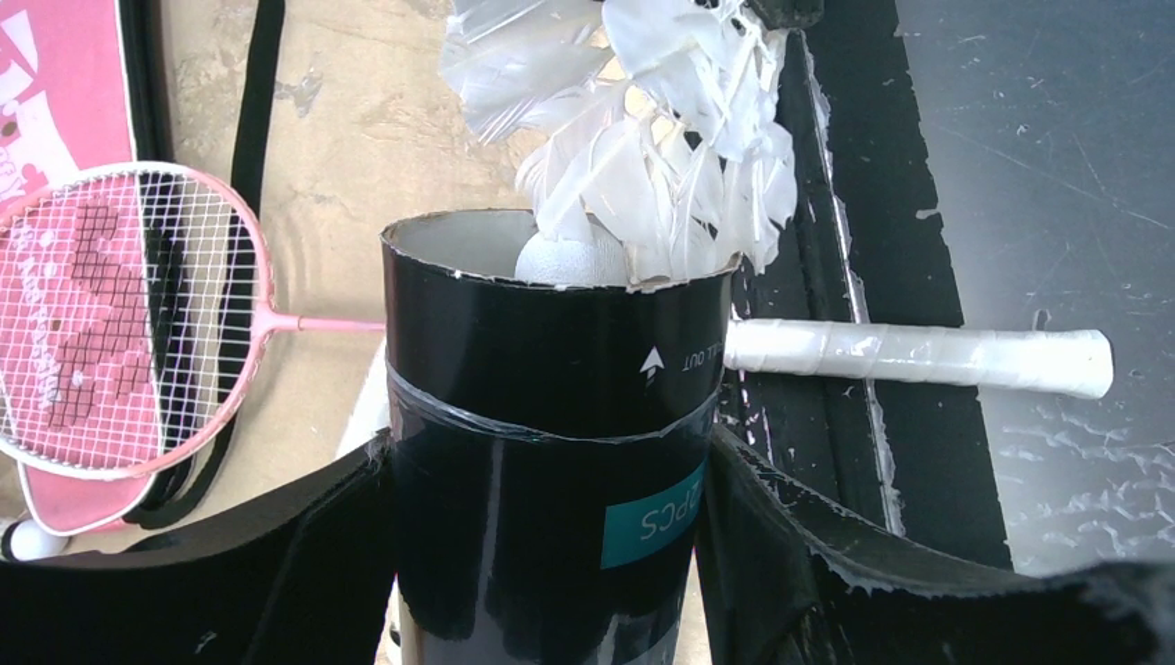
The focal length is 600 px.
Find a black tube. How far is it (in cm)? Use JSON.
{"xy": [554, 402], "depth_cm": 9.1}
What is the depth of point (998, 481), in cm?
27.4
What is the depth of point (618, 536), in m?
0.10
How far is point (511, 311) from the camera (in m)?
0.09
